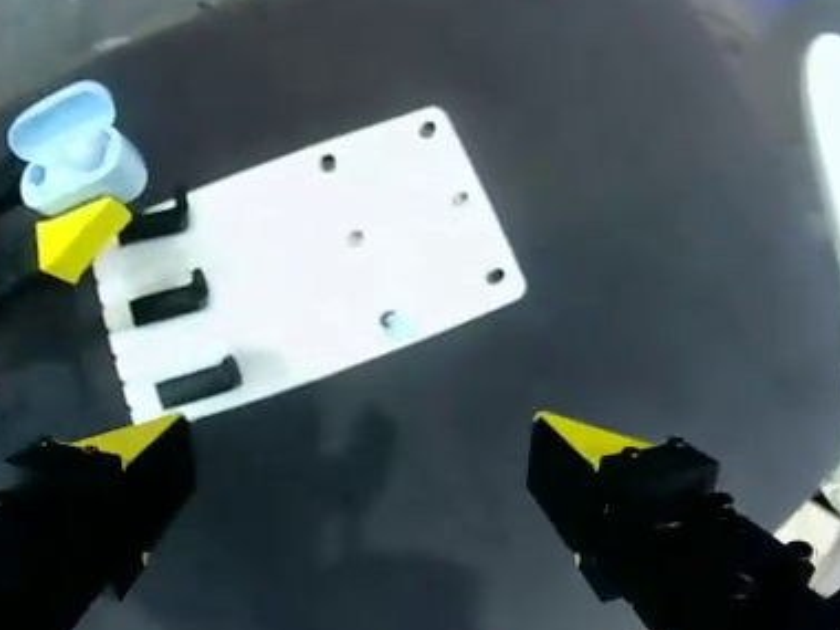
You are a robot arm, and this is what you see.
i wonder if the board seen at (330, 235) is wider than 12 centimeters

Yes

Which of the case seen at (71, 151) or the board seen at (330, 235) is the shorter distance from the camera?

the case

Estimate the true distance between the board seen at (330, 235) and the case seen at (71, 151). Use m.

About 0.195 meters.

